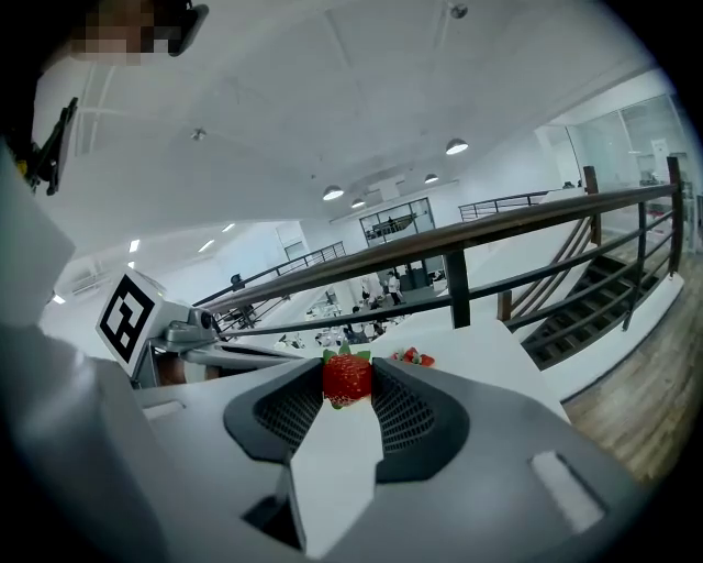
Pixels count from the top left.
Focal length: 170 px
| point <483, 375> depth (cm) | 25 |
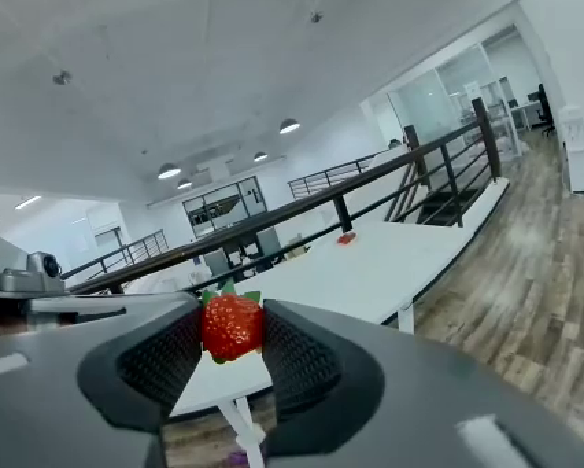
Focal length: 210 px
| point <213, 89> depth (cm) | 328 |
